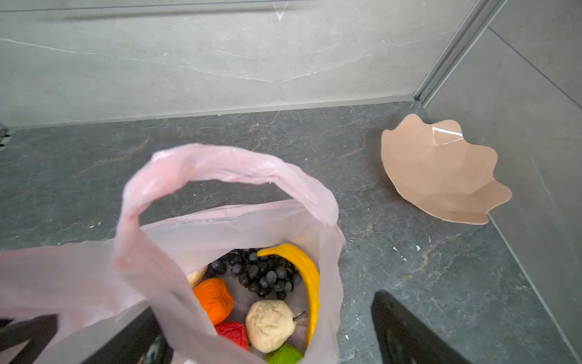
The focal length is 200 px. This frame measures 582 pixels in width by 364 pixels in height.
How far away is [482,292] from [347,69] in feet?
1.740

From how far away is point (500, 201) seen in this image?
1.283 feet

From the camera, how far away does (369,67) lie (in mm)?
541

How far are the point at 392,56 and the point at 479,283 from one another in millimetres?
509

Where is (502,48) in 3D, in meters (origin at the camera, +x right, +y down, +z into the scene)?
(0.485, -0.270, 0.441)

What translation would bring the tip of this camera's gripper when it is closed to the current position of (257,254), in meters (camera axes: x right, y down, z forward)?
(-0.034, 0.066, 0.254)

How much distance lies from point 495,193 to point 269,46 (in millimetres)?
551

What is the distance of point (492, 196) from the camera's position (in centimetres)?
40.5

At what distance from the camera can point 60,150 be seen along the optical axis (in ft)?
1.630

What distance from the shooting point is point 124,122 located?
1.771ft

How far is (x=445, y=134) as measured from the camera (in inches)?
18.95

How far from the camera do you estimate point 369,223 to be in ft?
1.410

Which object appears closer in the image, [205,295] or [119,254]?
[119,254]

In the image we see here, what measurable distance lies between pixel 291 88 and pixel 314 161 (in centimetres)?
21.0

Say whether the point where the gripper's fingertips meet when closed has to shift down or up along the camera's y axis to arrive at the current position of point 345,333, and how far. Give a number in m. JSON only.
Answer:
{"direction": "down", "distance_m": 0.187}

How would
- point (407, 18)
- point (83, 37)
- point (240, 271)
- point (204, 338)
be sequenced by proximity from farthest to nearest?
point (407, 18)
point (83, 37)
point (240, 271)
point (204, 338)

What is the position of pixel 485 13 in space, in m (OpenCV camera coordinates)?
(0.457, -0.346, 0.449)

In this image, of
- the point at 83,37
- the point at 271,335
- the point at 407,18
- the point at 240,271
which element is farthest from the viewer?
the point at 407,18

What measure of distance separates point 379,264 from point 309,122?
0.359 m

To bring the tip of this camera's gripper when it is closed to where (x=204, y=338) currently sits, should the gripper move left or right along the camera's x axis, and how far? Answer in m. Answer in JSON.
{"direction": "left", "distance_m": 0.030}

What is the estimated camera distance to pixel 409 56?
531 millimetres

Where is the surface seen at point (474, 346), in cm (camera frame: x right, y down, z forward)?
(32.5, 25.3, 33.7)

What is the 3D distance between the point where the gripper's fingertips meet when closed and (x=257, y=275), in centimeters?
26.4

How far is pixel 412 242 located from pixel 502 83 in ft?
1.270

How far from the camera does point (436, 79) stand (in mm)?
573

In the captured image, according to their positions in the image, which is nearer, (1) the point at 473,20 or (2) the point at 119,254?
(2) the point at 119,254

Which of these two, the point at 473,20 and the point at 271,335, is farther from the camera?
the point at 473,20
